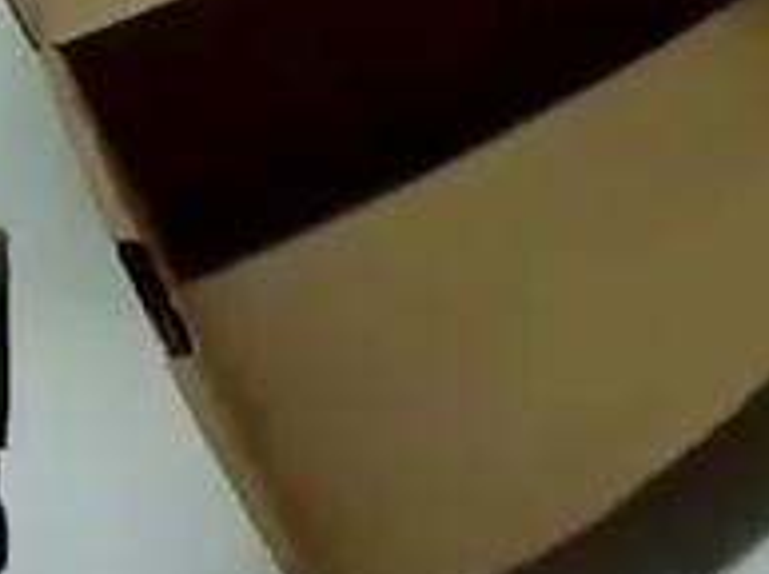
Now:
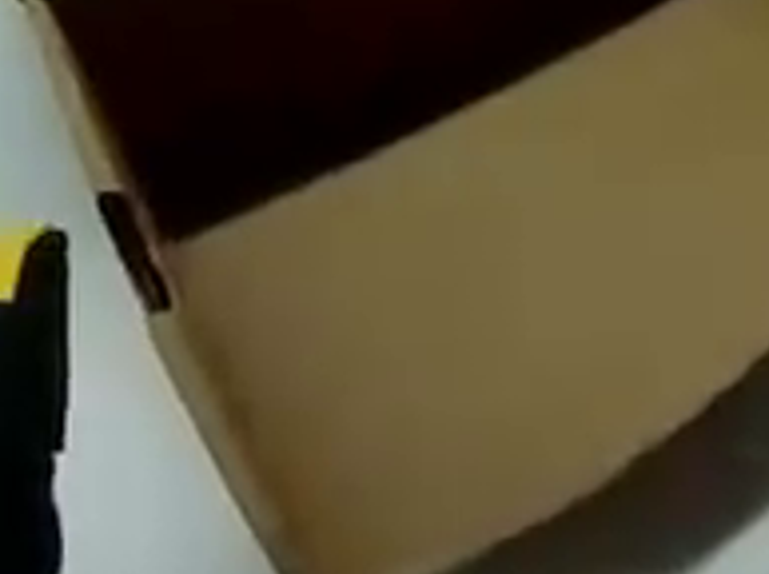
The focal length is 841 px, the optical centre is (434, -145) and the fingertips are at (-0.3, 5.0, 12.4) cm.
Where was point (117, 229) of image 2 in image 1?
[139, 277]
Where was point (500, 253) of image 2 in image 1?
[510, 290]
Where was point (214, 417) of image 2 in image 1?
[239, 458]
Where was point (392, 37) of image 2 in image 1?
[401, 83]
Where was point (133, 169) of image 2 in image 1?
[151, 217]
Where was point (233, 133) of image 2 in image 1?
[248, 178]
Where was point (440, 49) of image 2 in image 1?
[447, 93]
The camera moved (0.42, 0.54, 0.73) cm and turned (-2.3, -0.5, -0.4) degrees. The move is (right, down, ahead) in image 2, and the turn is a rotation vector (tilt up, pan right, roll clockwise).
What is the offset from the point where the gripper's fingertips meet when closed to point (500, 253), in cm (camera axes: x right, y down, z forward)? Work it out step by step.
Match in image 1: (510, 290)
Lens distortion: too large to triangulate
Estimated depth ≈ 22.5 cm
Right of the camera ≈ 1.9 cm
Down from the camera ≈ 11.6 cm
From the fingertips = (right, down, depth) - fingertips = (1.9, 11.6, 22.5) - (-0.3, 5.0, 12.4) = (2.2, 6.6, 10.1) cm
If I closed now, would that point be between the fingertips? no
